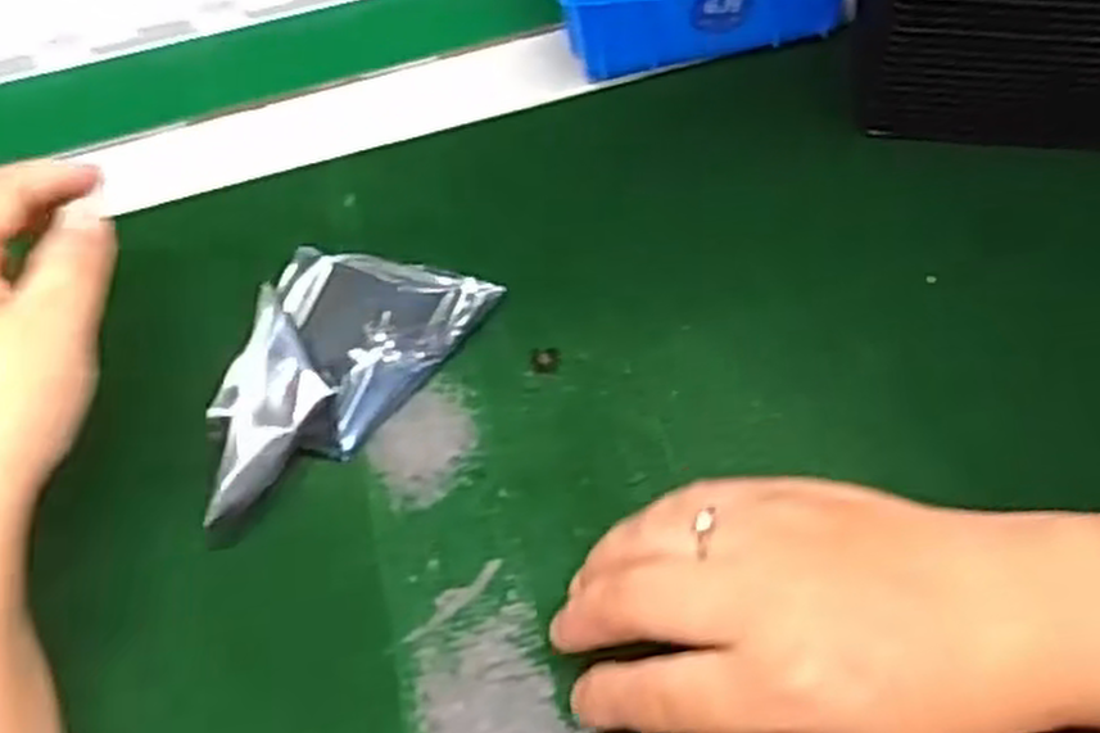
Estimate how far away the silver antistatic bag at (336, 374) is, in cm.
37.2
